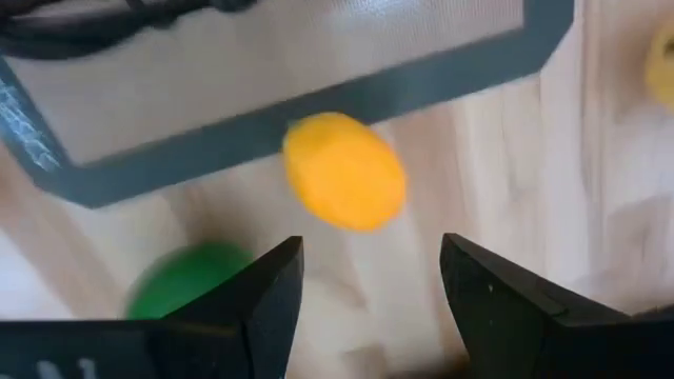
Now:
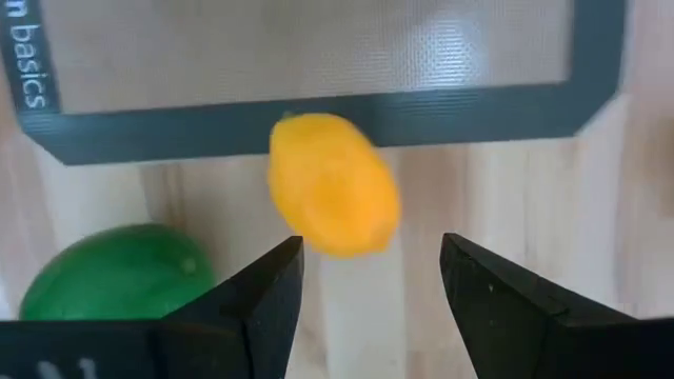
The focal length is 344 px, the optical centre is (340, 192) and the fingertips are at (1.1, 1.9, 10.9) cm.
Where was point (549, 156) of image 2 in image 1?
[520, 94]
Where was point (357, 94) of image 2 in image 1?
[348, 80]
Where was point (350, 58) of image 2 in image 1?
[334, 48]
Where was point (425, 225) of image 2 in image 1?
[426, 184]
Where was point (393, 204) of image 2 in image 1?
[400, 181]
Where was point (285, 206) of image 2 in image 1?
[309, 202]
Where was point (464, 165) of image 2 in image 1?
[449, 122]
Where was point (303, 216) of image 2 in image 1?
[327, 208]
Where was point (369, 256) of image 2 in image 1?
[386, 224]
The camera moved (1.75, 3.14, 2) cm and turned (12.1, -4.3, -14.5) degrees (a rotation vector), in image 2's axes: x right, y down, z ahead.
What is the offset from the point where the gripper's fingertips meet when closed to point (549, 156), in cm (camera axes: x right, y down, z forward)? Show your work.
Same point in image 1: (520, 94)
Lens distortion: small
Without the rotation = (520, 94) rotated by (-12.1, 4.3, 14.5) degrees = (560, 218)
Shift in y = 218 − 156 = 62 px
Pixels from centre = 218 − 192 = 26 px
Depth = (focal length × move down − pixels from centre × move ahead) / shift = (344 × 3.14 − 26 × 2) / 62 = (1080.16 − 52) / 62 = 1028.16 / 62 = 16.6 cm
Right of the camera = (x − centre x) × depth / focal length = (549 − 340) × 16.6 / 344 = 10.1 cm
Down from the camera = (y − centre y) × depth / focal length = (156 − 192) × 16.6 / 344 = -1.7 cm
Offset = (right, down, depth) − fingertips = (10.1, -1.7, 16.6) − (1.1, 1.9, 10.9) = (9.0, -3.6, 5.7) cm
Would closing now pinch that exact spot? no
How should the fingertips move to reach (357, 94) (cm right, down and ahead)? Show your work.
Same point in image 1: (348, 80)
Lens distortion: small
Without the rotation = (348, 80) rotated by (-12.1, 4.3, 14.5) degrees = (391, 164)
Shift in y = 164 − 94 = 70 px
Pixels from centre = 164 − 192 = -28 px
Depth = (focal length × move down − pixels from centre × move ahead) / shift = (344 × 3.14 − (-28) × 2) / 70 = (1080.16 − (-56)) / 70 = 1136.16 / 70 = 16.2 cm
Right of the camera = (x − centre x) × depth / focal length = (357 − 340) × 16.2 / 344 = 0.8 cm
Down from the camera = (y − centre y) × depth / focal length = (94 − 192) × 16.2 / 344 = -4.6 cm
Offset = (right, down, depth) − fingertips = (0.8, -4.6, 16.2) − (1.1, 1.9, 10.9) = (-0.3, -6.5, 5.3) cm
Would closing now pinch that exact spot? no
